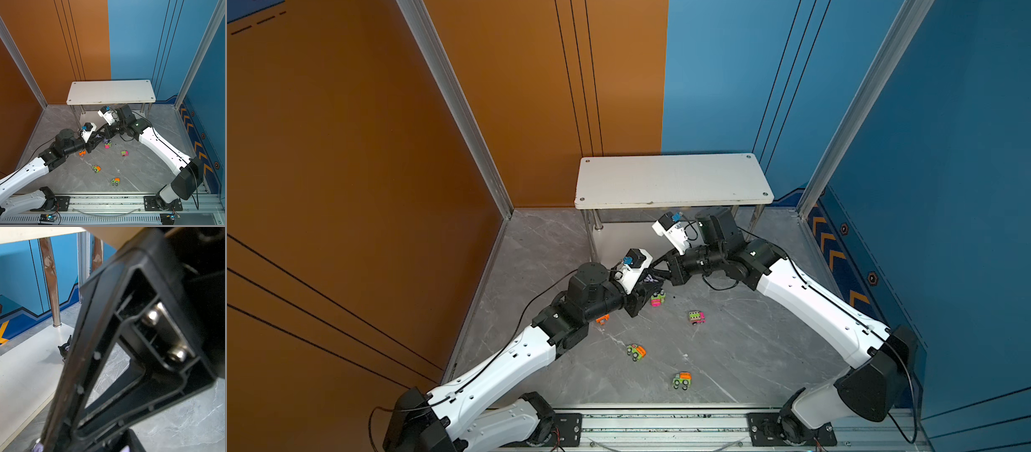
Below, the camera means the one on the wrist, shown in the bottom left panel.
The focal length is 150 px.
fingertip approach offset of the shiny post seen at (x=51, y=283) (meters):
0.43
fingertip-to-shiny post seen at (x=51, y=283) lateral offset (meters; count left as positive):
+0.12
